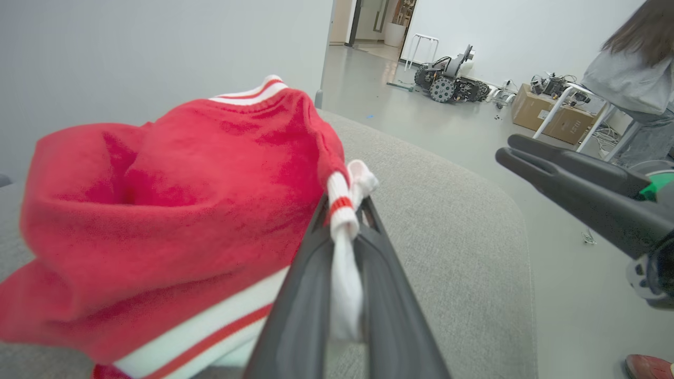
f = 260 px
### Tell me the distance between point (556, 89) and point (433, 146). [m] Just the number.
1.35

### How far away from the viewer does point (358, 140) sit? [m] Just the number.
0.46

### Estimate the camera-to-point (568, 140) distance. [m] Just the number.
1.93

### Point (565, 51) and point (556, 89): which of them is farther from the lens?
point (565, 51)

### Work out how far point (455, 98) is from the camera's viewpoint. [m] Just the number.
2.39

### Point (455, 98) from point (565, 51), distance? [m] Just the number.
1.21

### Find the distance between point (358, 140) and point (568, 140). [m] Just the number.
2.31

